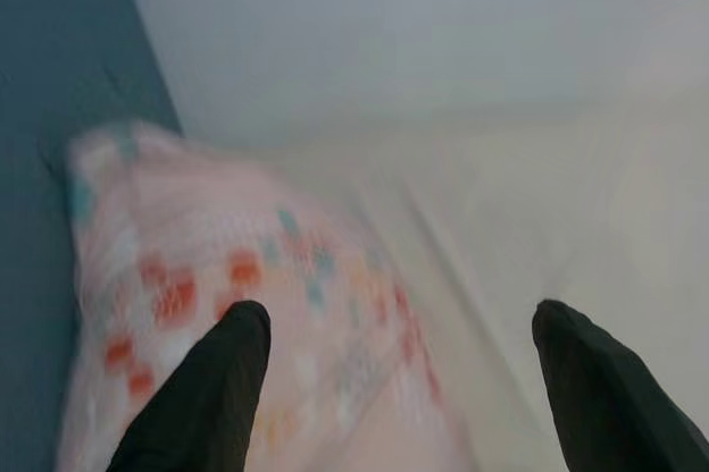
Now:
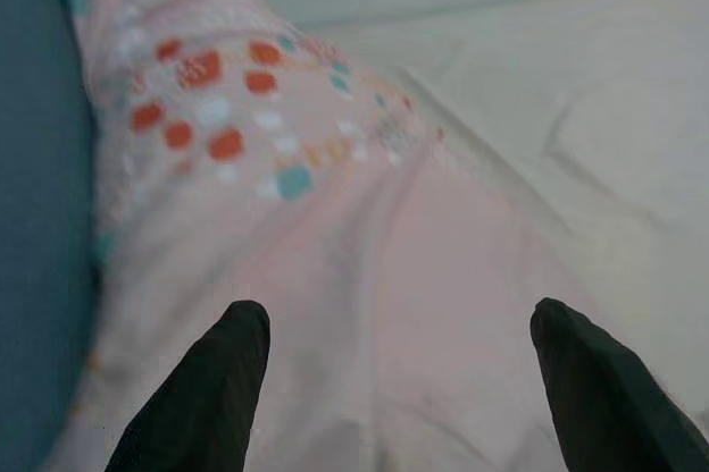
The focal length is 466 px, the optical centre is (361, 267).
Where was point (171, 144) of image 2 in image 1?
[131, 391]
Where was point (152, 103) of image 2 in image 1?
[124, 334]
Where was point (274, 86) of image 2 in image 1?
hidden
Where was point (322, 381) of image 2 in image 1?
out of view
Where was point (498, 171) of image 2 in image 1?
[486, 343]
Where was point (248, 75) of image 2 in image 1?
[218, 303]
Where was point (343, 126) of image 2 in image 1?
[301, 367]
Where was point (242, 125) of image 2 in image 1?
hidden
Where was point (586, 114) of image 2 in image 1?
[592, 275]
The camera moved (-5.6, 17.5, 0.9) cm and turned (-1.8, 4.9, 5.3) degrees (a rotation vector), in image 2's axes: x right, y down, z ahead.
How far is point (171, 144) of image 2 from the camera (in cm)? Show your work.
Same point in image 1: (131, 391)
Lens distortion: small
With the camera's turn undone = (131, 391) rotated by (1.8, -4.9, -5.3) degrees = (94, 404)
Shift in y = 404 - 144 = 260 px
Pixels from centre = 404 - 267 = 137 px
Depth = (focal length · move down - pixels from centre · move ahead) / shift = (466 · 17.5 - 137 · 0.9) / 260 = (8155 - 123.3) / 260 = 8031.7 / 260 = 30.9 cm
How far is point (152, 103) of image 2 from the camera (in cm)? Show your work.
Same point in image 1: (124, 334)
Lens distortion: small
With the camera's turn undone = (124, 334) rotated by (1.8, -4.9, -5.3) degrees = (80, 346)
Shift in y = 346 - 103 = 243 px
Pixels from centre = 346 - 267 = 79 px
Depth = (focal length · move down - pixels from centre · move ahead) / shift = (466 · 17.5 - 79 · 0.9) / 243 = (8155 - 71.1) / 243 = 8083.9 / 243 = 33.3 cm
